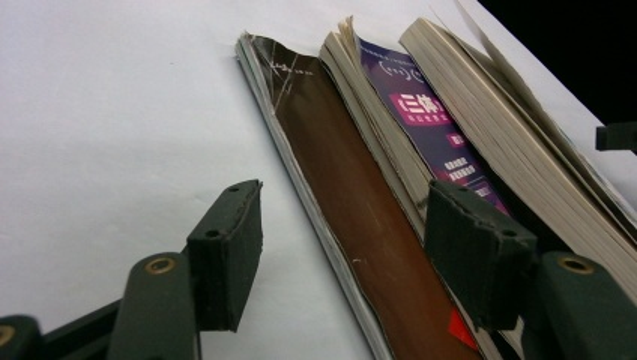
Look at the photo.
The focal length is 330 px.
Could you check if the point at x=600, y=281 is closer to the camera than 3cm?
No

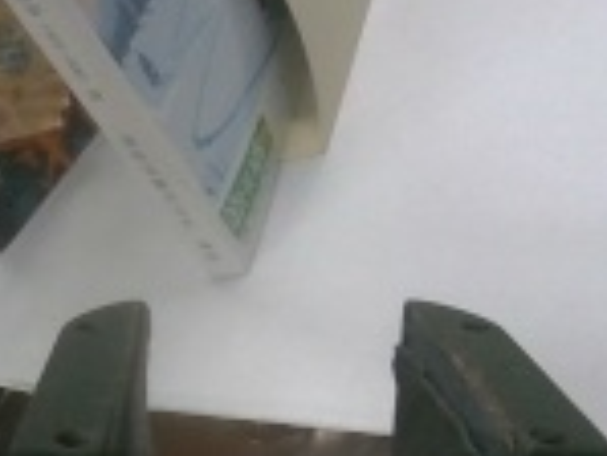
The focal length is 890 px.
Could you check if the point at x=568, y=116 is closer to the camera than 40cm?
Yes

